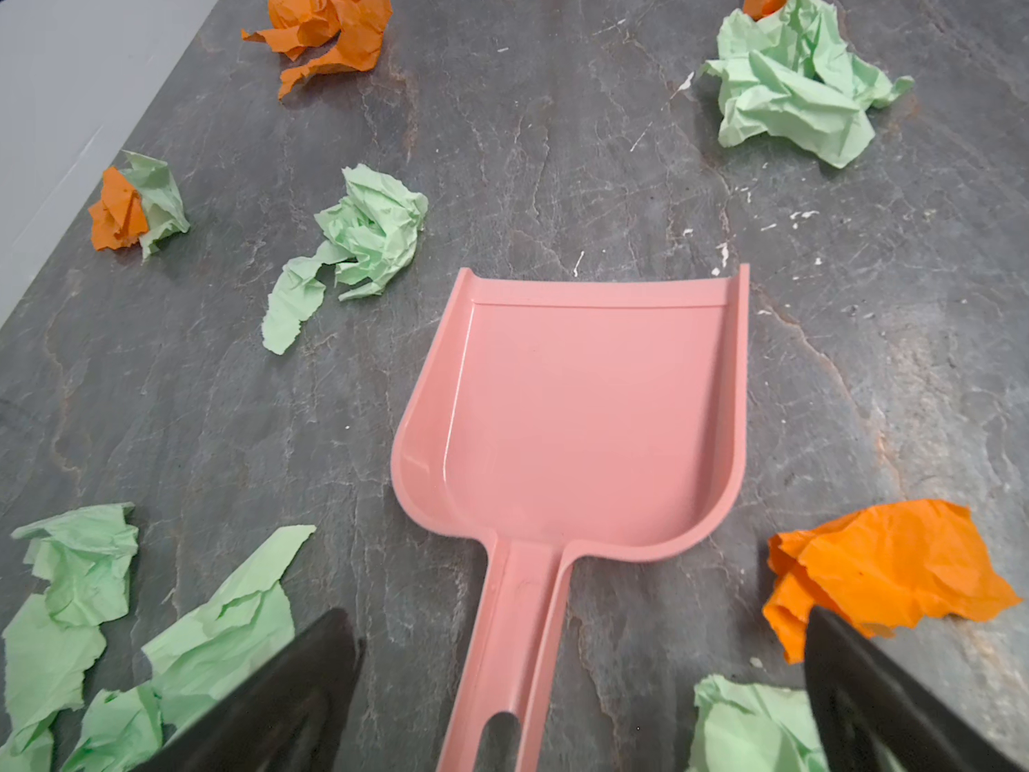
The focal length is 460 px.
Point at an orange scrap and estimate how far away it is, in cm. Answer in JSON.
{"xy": [892, 566], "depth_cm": 15.4}
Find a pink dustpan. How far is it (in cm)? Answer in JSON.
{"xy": [570, 442], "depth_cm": 20.4}
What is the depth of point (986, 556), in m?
0.151
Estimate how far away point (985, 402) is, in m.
0.173
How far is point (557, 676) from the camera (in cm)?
16.9
